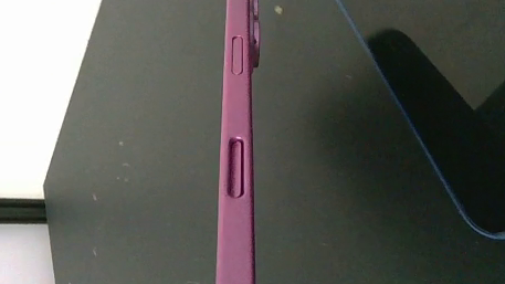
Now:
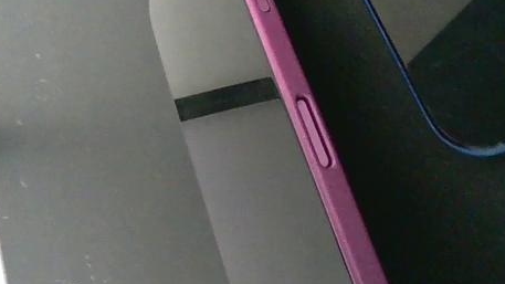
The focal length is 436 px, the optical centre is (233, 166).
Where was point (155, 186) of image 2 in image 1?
hidden
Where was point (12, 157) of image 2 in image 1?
[82, 228]
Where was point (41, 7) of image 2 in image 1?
[126, 103]
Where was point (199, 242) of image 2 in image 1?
out of view
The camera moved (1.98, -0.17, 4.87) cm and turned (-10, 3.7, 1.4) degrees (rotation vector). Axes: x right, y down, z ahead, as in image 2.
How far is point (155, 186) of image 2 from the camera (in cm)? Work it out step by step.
Match in image 1: hidden, so can't triangulate
Estimated depth ≈ 19.8 cm
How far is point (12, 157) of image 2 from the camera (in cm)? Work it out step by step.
Match in image 1: (82, 228)
Lens distortion: small
Without the rotation = (82, 228) rotated by (10, -3.7, -1.4) degrees = (52, 156)
Disparity in x = 52 - 12 = 40 px
Pixels from centre = 52 - 233 = -181 px
Depth = (focal length · move right - pixels from centre · move ahead) / disparity = (436 · 1.98 - (-181) · 4.87) / 40 = (863.28 - (-881.47)) / 40 = 1744.75 / 40 = 43.6 cm
